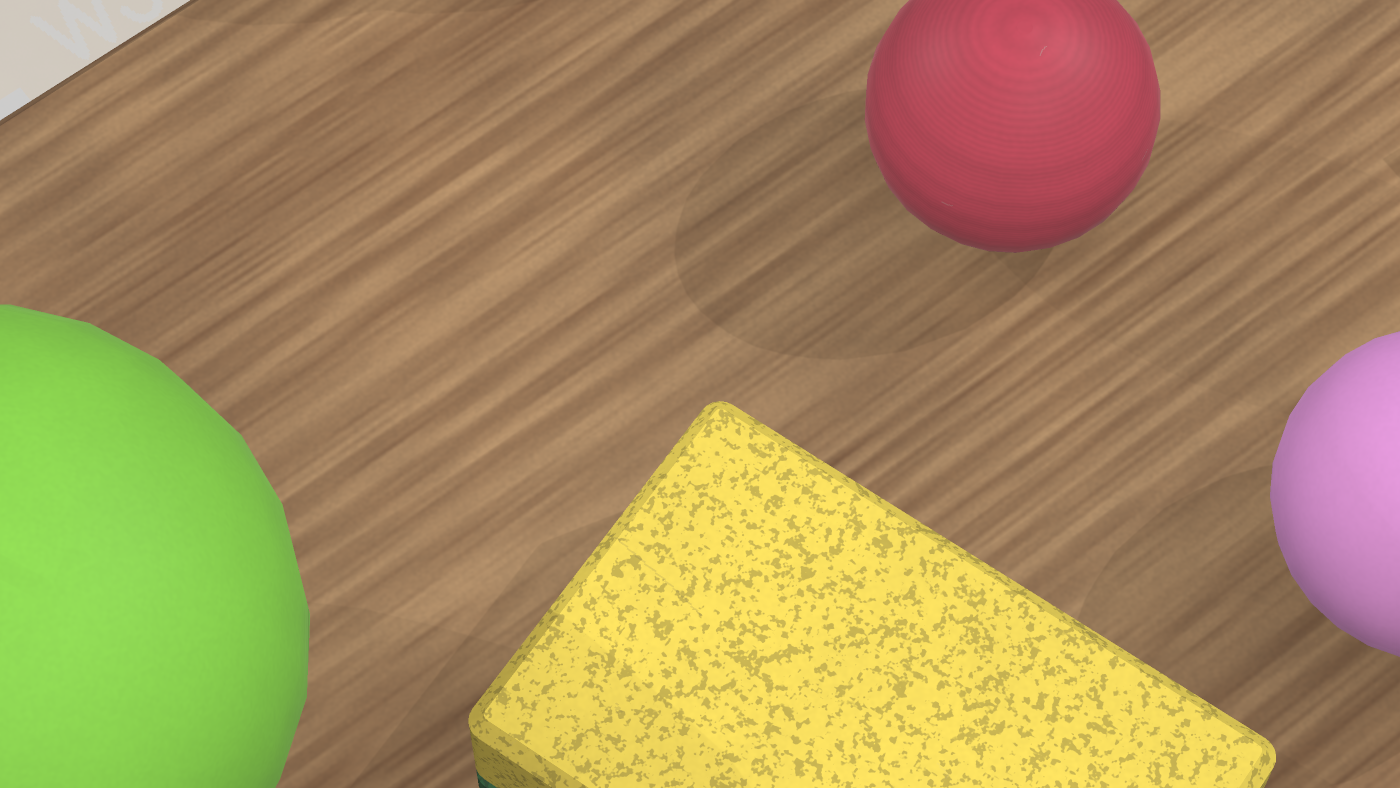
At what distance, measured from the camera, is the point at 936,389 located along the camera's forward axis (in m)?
0.473

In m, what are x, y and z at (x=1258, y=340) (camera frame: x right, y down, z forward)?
(0.077, -0.007, 0.477)

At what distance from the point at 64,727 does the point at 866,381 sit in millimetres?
136

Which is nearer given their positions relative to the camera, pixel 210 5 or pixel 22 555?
pixel 22 555

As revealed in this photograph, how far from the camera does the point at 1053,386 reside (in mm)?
474

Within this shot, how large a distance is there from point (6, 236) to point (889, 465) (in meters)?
0.127

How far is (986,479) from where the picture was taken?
1.534 feet

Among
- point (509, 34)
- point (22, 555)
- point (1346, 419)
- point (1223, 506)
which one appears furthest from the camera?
point (509, 34)

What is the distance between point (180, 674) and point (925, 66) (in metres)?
0.132

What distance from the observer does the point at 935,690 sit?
42.8 cm

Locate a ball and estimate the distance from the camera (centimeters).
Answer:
[1012, 116], 45.0 centimeters

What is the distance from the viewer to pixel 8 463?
1.269 ft

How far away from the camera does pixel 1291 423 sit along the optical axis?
0.442 meters

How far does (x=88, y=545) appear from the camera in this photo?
1.264 feet

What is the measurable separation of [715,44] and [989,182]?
6.0 centimetres

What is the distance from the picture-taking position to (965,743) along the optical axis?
0.425 metres

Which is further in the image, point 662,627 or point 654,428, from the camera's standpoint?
point 654,428

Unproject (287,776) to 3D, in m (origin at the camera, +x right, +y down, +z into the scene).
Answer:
(-0.053, 0.049, 0.449)
